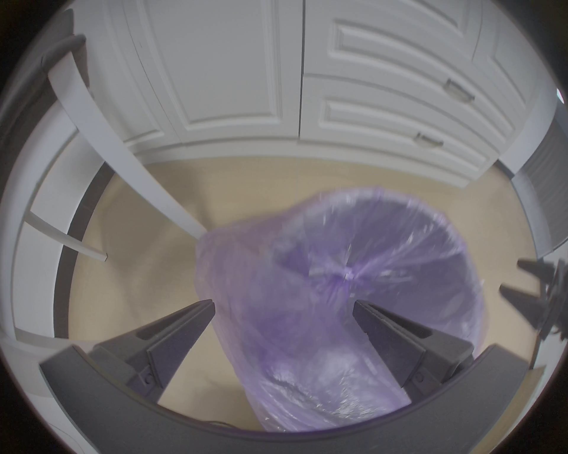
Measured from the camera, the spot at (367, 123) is 33.0cm away.
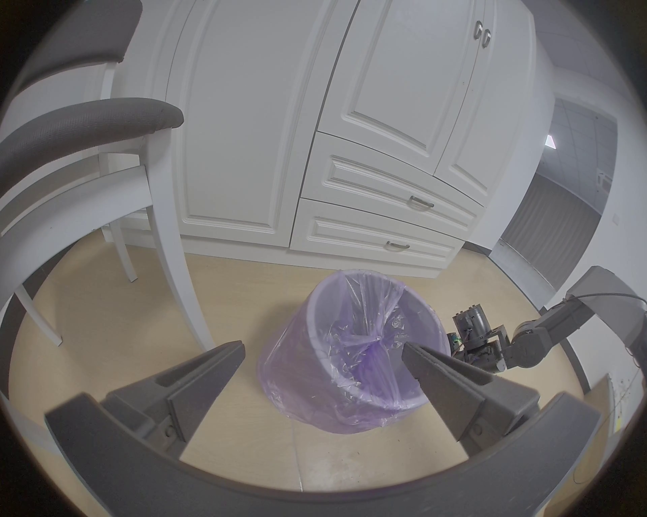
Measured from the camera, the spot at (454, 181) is 50.0cm away.
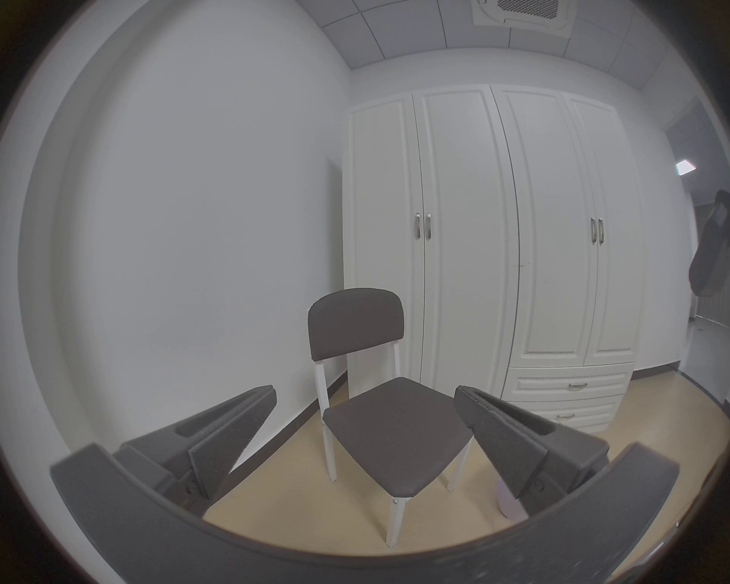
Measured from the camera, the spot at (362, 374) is 100.7cm away.
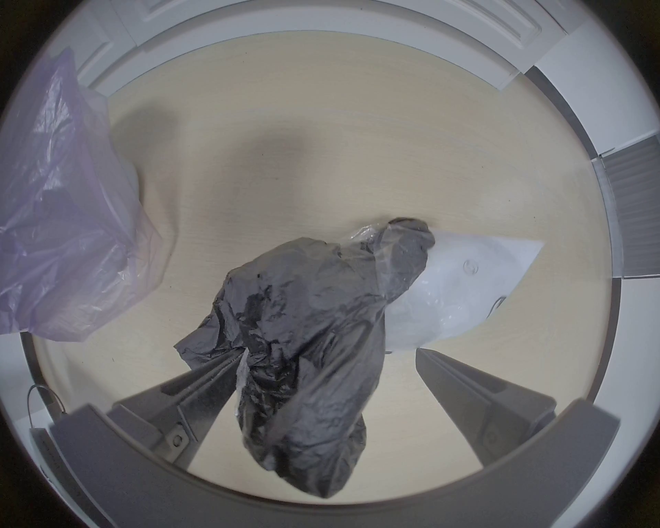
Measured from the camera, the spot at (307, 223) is 14.4cm away.
